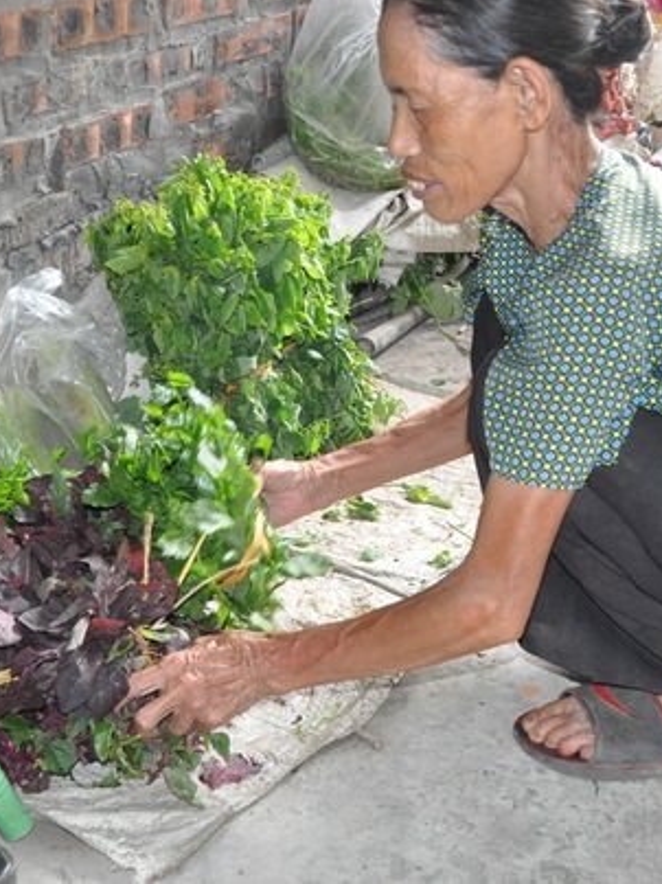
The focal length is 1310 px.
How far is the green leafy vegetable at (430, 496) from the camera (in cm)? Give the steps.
Edge pixels: (403, 493), (450, 502)
True size ≈ 10.7 cm
Size in the image = sqrt((450 - 403)^2 + (502 - 493)^2) = 48 px
Distance = focal length * true size / size in the image = 1310 * 10.7 / 48 = 292.0 cm
